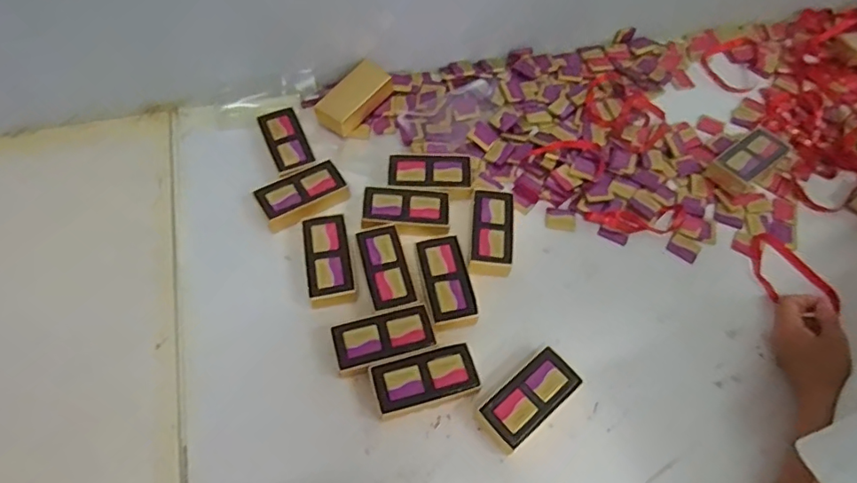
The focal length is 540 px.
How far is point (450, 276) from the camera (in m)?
0.644
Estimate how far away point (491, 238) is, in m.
0.684
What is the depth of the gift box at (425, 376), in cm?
59.5
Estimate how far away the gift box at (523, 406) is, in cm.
59.2
